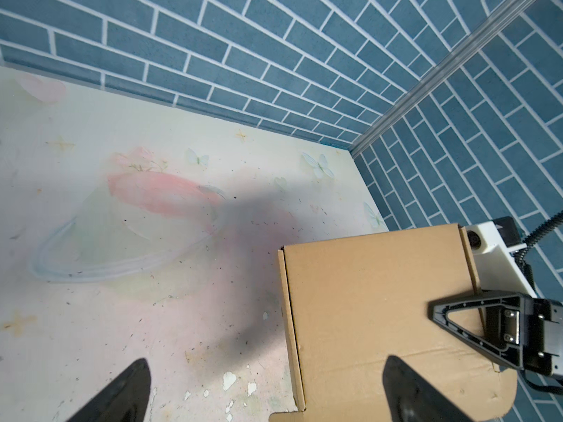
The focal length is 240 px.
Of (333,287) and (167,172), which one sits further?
(167,172)

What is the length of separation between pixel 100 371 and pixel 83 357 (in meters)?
0.022

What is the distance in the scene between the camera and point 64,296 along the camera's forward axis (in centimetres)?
23.8

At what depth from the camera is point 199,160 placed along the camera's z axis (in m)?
0.446

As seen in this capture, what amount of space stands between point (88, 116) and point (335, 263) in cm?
41.7

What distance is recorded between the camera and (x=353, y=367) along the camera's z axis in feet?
0.719

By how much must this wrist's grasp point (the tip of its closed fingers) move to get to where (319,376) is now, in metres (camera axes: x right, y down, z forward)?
(0.043, 0.086, 0.123)

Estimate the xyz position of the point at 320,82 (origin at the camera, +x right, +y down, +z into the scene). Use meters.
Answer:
(0.091, -0.290, 0.612)

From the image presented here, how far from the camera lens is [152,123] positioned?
0.423 metres

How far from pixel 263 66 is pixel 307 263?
17.14 inches

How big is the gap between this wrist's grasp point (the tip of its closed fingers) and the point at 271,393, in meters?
0.292

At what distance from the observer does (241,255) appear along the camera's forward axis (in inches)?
15.71

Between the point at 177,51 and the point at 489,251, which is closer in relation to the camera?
the point at 489,251

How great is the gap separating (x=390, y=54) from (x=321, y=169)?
293 millimetres

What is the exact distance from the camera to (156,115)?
17.21 inches

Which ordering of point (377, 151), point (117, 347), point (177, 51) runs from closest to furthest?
1. point (117, 347)
2. point (177, 51)
3. point (377, 151)

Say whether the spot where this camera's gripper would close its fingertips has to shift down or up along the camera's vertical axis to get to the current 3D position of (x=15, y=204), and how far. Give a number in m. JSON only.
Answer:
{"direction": "up", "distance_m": 0.066}

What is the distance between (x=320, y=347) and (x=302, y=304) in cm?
4.1

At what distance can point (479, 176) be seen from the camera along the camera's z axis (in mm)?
674

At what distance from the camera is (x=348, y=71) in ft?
2.024

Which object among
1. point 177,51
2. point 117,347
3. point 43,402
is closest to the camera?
point 43,402

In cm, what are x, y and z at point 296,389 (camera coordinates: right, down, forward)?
(1.3, 15.4, 20.8)

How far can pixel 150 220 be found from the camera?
336 mm

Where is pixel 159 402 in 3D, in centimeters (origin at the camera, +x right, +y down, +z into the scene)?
(-13.7, 20.1, 24.1)

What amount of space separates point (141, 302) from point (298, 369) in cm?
20.5

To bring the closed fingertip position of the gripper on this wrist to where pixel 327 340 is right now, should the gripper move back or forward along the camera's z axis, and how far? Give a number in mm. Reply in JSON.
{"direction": "forward", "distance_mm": 133}
